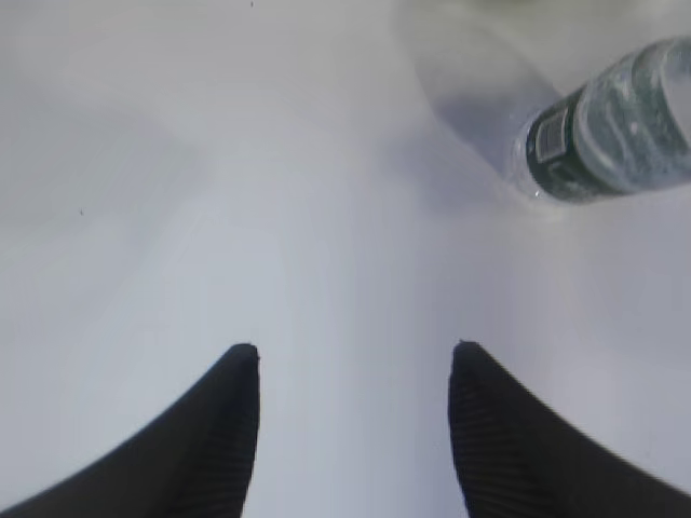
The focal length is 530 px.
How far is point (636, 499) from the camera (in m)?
0.064
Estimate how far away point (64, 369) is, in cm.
29.5
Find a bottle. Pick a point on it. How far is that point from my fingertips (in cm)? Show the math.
Where the fingertips would meet: pixel (355, 381), depth ≈ 12.0 cm
Bottle: pixel (615, 139), depth ≈ 21.3 cm
Forward = object depth - fingertip depth = 21.3 - 12.0 = 9.3 cm
Right of the fingertips ≈ 10.5 cm
Down from the fingertips ≈ -7.2 cm
Straight-line distance = sqrt(forward^2 + right^2 + down^2) = sqrt(9.3^2 + 10.5^2 + (-7.2)^2) = 15.8 cm
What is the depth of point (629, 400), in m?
0.313
